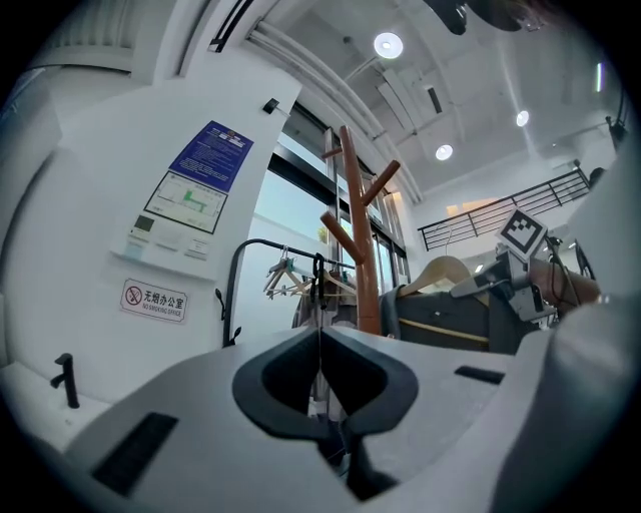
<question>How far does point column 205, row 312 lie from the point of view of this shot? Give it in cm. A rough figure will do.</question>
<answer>46 centimeters, roughly.</answer>
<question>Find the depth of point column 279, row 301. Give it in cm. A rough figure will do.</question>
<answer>95 centimeters.</answer>
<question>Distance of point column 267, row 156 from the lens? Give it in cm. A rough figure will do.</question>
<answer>84 centimeters from the camera.</answer>
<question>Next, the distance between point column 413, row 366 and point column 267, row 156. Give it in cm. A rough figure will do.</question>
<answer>109 centimeters or so.</answer>
